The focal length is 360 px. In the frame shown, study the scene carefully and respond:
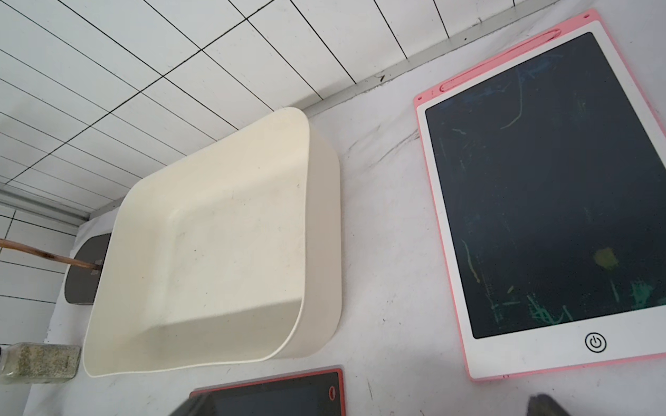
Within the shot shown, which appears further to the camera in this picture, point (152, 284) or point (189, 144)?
point (189, 144)

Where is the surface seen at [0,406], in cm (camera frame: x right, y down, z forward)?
(-58.8, 33.2, 69.6)

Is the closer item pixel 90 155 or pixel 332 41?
pixel 332 41

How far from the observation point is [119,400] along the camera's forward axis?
21.17 inches

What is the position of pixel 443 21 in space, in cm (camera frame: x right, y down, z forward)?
(13.2, -20.5, 40.8)

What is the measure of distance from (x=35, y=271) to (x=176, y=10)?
64.9 cm

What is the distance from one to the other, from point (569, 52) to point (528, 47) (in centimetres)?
3.9

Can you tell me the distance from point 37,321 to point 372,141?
2.523ft

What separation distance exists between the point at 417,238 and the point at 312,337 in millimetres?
132

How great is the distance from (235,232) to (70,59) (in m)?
0.28

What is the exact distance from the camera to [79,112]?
1.873 ft

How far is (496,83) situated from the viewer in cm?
34.6

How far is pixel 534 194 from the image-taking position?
11.44 inches

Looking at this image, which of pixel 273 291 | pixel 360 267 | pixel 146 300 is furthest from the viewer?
pixel 146 300

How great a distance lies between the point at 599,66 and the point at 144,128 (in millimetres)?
612

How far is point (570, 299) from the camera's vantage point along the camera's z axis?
9.88 inches

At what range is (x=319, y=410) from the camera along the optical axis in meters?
0.34

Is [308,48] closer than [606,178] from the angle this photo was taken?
No

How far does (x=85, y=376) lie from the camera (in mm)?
613

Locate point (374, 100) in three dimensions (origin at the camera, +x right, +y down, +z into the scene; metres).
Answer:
(0.054, -0.125, 0.442)

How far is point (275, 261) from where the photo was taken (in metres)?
0.44

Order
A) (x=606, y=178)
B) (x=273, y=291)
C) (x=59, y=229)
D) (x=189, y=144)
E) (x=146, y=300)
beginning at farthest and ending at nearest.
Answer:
(x=59, y=229), (x=189, y=144), (x=146, y=300), (x=273, y=291), (x=606, y=178)

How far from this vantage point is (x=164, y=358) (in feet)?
1.61
